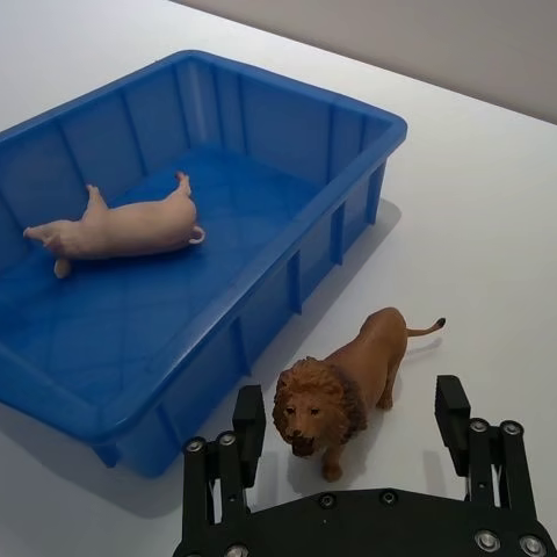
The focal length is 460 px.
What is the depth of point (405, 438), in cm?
21.9
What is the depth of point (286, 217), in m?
0.32
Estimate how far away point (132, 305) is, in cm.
25.7
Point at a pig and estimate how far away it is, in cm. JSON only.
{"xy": [117, 228], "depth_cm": 25.9}
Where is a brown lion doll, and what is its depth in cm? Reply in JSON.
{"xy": [339, 389], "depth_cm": 15.9}
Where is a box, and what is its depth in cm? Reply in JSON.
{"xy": [316, 106], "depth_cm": 29.7}
